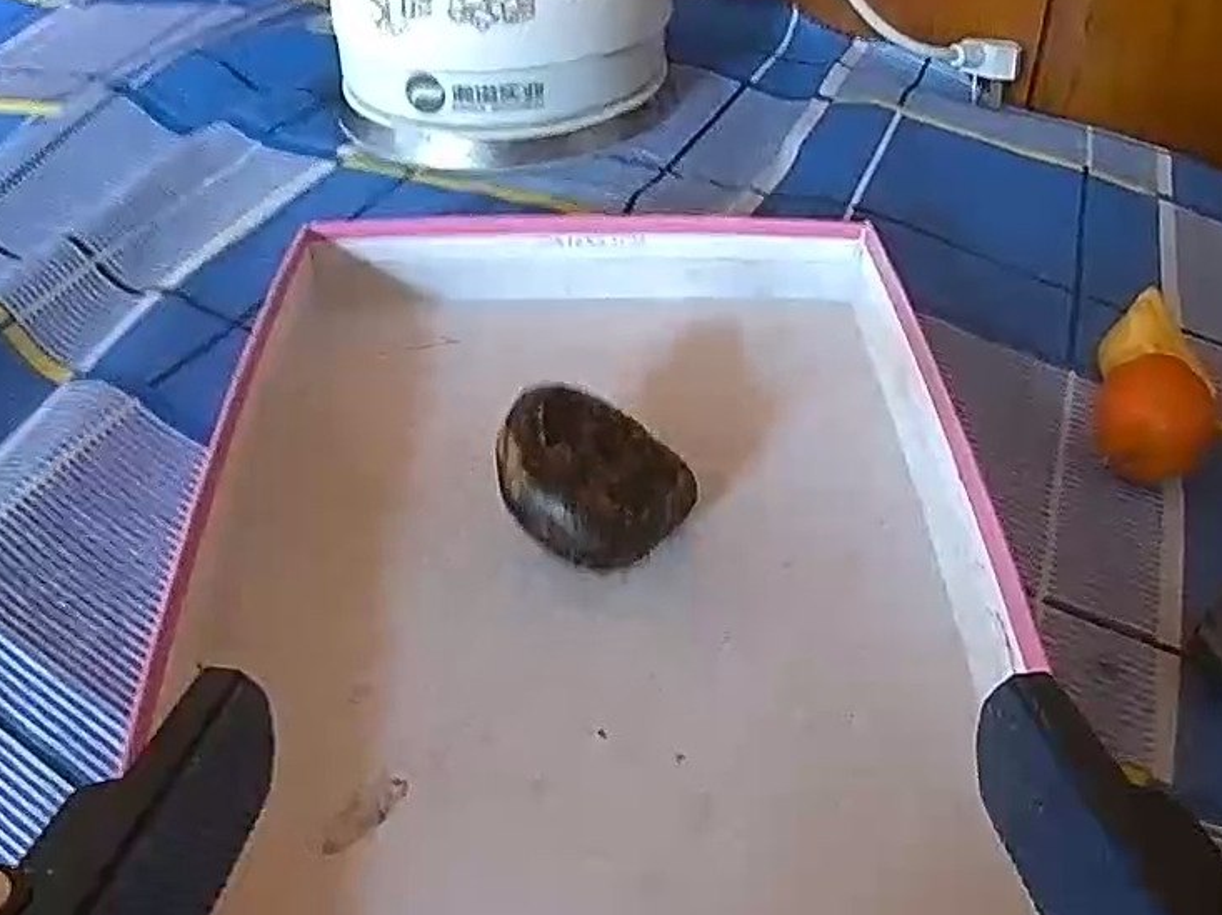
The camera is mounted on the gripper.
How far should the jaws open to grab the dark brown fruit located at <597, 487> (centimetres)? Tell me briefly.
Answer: The dark brown fruit located at <597, 487>: about 4.7 centimeters.
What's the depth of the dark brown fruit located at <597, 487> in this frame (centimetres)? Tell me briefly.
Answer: I'd estimate 23.9 centimeters.
